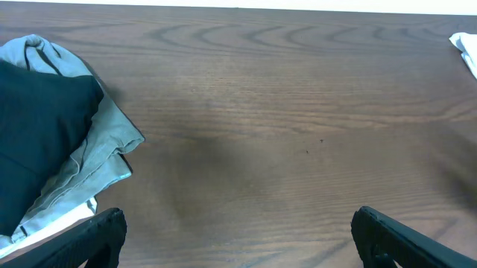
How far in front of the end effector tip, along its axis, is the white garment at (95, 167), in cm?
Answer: 20.0 cm
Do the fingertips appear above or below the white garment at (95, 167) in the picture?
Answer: below
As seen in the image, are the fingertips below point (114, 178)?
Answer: yes
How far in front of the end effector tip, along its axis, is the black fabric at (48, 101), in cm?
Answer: 18.2 cm
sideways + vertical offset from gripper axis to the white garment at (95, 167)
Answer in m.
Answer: 0.195 m left; 0.111 m down
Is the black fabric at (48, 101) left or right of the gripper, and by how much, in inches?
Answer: 8.3 in left
